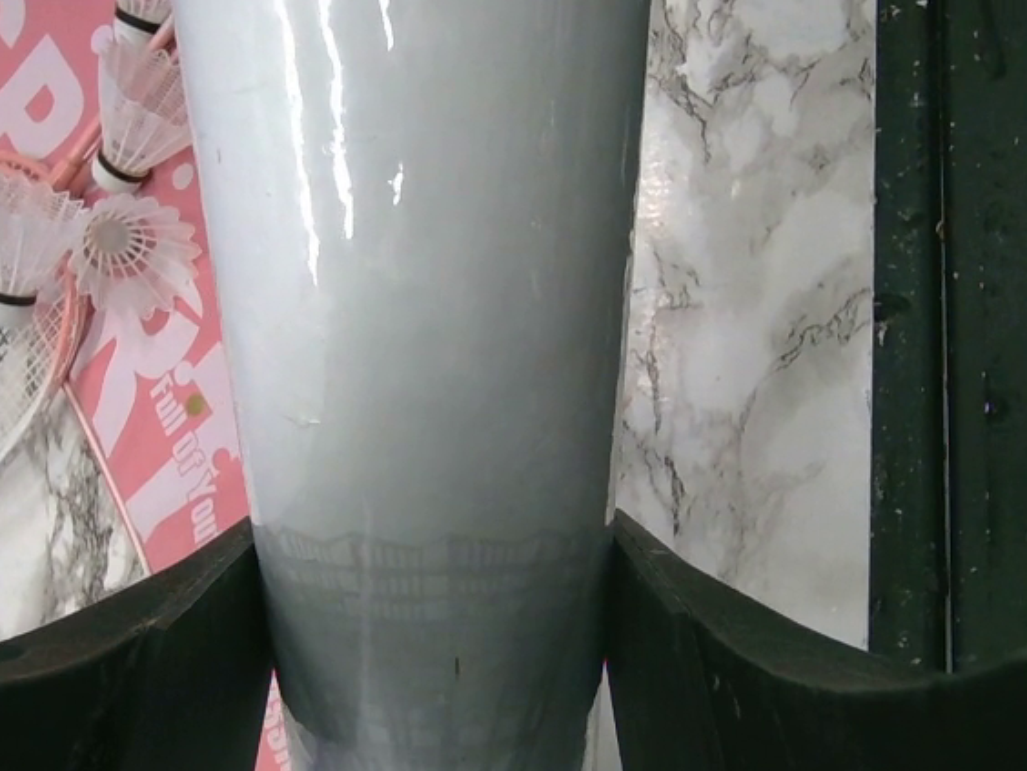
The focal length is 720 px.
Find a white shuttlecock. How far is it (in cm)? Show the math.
Location: (139, 81)
Edges: (138, 185), (148, 50)
Apparent span = sqrt((148 - 138)**2 + (185 - 50)**2) = 135 px
Physical span ~ 7.0 cm
Depth = focal length * physical span / apparent span = 720 * 7.0 / 135 = 37.3 cm
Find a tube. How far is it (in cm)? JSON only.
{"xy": [419, 155], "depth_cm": 7.8}
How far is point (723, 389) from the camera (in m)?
0.28
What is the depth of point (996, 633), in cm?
23.2
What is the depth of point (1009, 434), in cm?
23.7
